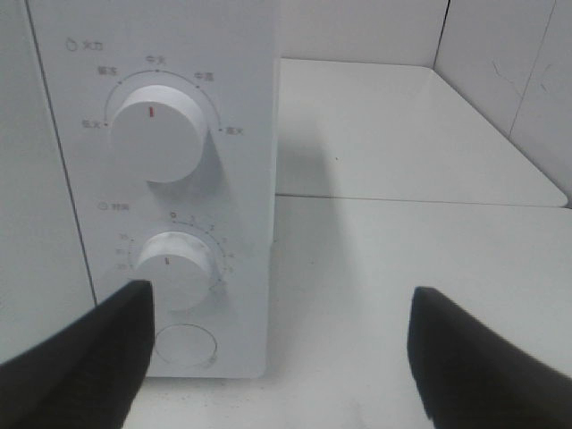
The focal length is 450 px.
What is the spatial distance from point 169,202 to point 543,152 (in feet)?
1.696

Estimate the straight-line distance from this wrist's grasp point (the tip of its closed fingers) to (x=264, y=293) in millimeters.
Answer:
112

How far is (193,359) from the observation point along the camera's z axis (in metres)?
0.251

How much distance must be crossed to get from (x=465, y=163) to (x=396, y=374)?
35.9 cm

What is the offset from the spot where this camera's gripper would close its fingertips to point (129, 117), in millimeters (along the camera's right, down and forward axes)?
(-58, -61, 44)

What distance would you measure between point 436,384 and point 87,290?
6.98 inches

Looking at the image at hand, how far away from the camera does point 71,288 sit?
22.1 cm

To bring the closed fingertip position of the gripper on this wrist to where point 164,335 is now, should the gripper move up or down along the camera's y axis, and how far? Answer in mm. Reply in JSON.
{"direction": "down", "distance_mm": 42}

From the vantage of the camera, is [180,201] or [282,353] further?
[282,353]

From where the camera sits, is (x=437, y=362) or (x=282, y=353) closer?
(x=437, y=362)

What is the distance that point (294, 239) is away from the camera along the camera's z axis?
415mm

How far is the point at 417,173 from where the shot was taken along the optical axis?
0.545m

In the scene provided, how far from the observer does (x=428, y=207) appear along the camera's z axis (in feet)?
1.600

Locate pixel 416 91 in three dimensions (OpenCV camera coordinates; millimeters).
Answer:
(230, -191, 799)

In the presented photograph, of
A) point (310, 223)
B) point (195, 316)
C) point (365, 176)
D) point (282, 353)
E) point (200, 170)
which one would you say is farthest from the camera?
point (365, 176)

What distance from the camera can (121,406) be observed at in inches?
3.85

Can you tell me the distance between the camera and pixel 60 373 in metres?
0.073

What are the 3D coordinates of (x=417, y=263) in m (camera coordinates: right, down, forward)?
(0.119, 0.058, 0.405)

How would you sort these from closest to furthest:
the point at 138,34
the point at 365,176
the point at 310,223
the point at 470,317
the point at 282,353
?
the point at 470,317
the point at 138,34
the point at 282,353
the point at 310,223
the point at 365,176

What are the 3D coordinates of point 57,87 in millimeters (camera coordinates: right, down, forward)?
(-86, -42, 170)

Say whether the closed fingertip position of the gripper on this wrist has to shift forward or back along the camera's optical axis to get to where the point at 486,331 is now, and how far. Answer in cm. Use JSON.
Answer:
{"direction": "back", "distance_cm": 2.6}

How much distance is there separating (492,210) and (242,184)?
385 mm

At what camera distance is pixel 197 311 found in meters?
0.233

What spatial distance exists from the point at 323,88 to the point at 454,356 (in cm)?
71.3

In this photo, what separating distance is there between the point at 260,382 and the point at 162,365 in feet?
0.223

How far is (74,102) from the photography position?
17.3 centimetres
